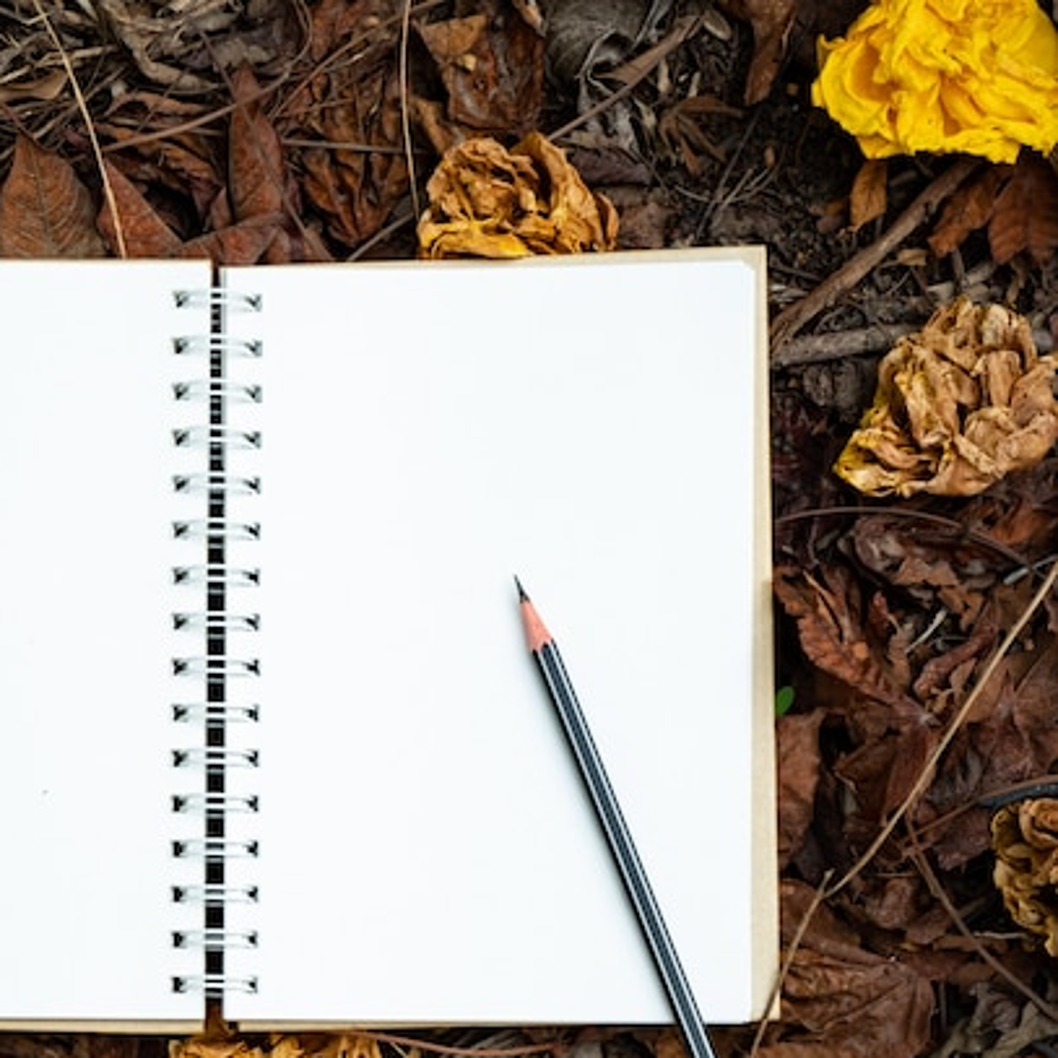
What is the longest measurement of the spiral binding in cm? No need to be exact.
20

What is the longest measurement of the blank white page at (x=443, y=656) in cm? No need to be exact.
21

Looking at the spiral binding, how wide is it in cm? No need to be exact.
2

